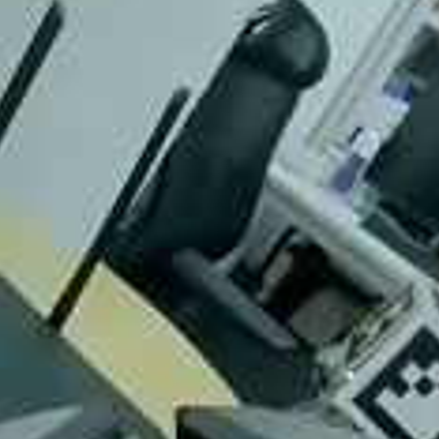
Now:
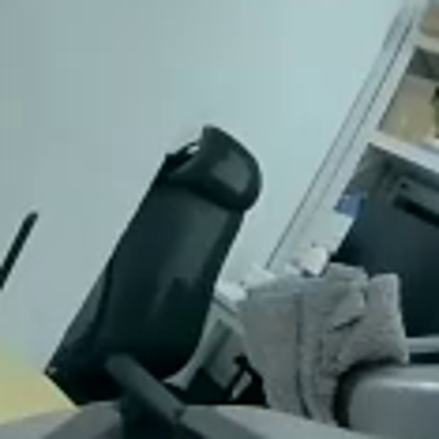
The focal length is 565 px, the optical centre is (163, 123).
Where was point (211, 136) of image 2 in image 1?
[285, 2]
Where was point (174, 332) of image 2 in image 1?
[226, 217]
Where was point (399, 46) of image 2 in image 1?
out of view
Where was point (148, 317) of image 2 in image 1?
[203, 202]
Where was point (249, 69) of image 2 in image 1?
out of view
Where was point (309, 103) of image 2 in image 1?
out of view
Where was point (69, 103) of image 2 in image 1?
out of view
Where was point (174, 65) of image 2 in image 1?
out of view
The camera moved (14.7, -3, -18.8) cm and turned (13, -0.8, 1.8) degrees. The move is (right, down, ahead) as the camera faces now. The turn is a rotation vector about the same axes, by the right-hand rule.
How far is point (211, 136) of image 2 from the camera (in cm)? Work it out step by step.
Match in image 1: (285, 2)
Lens distortion: small
Corrected for the turn = (285, 2) rotated by (-13, 0.8, -1.8) degrees = (289, 128)
Shift in x = 289 − 211 = 78 px
Pixels from centre = 289 − 163 = 126 px
Depth = (focal length × move right − pixels from centre × move ahead) ÷ shift = (565 × 14.7 − 126 × (-18.8)) ÷ 78 = (8305.5 − (-2368.8)) ÷ 78 = 10674.3 ÷ 78 = 136.8 cm
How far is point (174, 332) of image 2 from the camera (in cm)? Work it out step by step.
Match in image 1: (226, 217)
Lens distortion: too large to triangulate
Depth ≈ 140.2 cm
